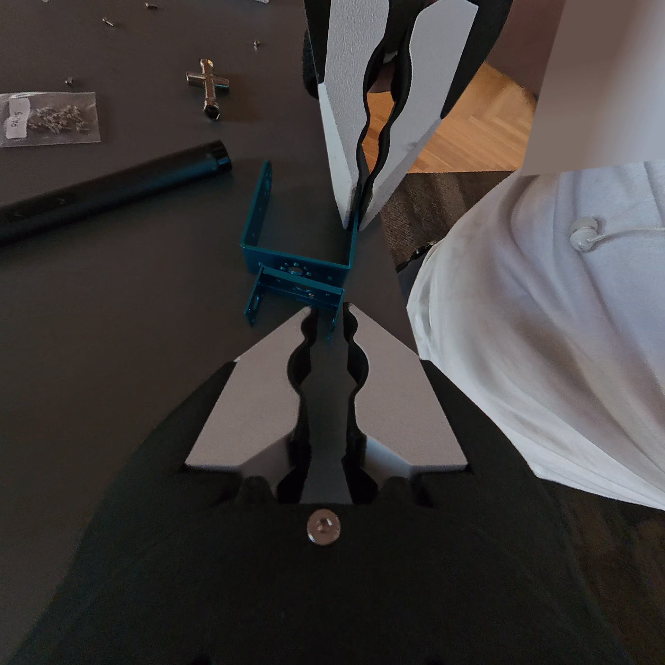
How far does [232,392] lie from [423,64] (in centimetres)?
16.3

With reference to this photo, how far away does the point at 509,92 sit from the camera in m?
2.033

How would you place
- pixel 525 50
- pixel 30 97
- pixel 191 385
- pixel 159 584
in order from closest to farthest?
pixel 159 584, pixel 191 385, pixel 30 97, pixel 525 50

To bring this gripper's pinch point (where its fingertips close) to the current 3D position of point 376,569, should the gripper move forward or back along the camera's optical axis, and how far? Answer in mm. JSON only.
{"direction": "back", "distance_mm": 108}

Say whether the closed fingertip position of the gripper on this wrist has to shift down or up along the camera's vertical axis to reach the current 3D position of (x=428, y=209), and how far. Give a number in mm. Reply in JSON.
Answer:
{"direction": "up", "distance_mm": 685}

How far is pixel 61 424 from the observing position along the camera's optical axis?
0.124 metres

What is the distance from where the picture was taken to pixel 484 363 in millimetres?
223

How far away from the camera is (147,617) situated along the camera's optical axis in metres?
0.041

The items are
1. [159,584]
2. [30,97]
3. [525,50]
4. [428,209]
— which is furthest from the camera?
[428,209]

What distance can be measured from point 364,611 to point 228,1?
368 mm

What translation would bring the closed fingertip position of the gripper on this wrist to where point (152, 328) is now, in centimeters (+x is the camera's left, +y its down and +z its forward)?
(9.1, 1.2, -1.0)

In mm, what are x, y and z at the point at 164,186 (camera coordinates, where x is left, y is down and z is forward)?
(96, -83, 159)

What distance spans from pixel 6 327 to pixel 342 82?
0.195 meters

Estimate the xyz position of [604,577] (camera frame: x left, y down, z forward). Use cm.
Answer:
(-115.1, 104.0, 118.2)

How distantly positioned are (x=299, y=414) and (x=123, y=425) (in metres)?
0.103

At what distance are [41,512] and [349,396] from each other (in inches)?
5.44

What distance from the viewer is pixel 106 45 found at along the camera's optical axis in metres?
0.192

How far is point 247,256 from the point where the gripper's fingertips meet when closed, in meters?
0.051

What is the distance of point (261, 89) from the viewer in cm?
20.2

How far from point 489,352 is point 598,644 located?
195 mm

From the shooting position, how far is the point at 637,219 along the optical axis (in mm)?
131

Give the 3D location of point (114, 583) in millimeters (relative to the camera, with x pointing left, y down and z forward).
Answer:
(34, 39, 44)

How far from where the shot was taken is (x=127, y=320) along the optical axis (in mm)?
142

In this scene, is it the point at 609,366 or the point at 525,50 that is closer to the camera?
the point at 609,366

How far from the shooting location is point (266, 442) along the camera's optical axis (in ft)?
0.226

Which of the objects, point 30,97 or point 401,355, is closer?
point 401,355

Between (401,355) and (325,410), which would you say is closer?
(401,355)
